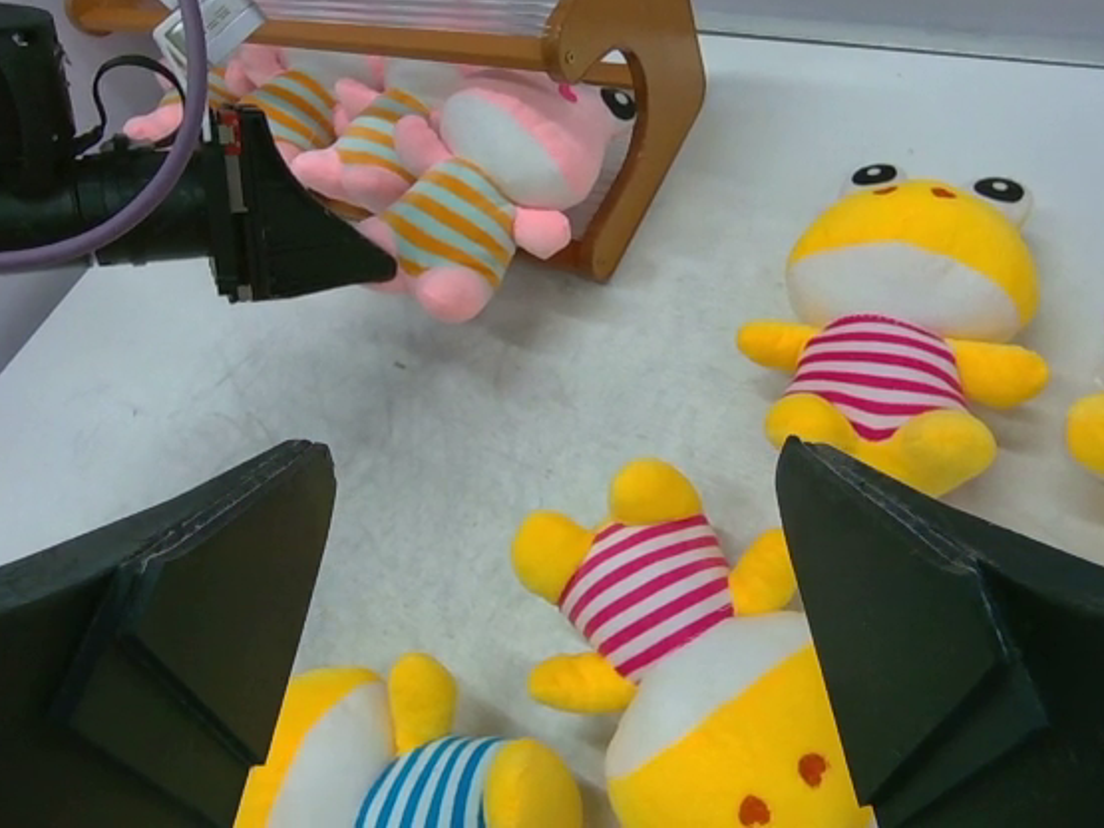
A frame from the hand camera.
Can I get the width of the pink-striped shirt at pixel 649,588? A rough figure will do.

about 8 cm

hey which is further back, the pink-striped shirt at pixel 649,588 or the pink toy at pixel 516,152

the pink toy

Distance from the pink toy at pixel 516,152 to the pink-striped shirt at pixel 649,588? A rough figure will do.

about 25 cm

